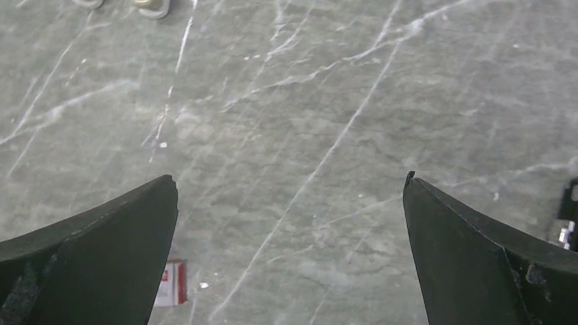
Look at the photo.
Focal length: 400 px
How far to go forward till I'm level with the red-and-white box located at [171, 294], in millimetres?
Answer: 40 millimetres
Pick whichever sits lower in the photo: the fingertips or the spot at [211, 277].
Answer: the spot at [211, 277]
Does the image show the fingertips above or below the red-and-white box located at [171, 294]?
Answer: above
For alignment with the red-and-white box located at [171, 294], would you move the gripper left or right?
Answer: left
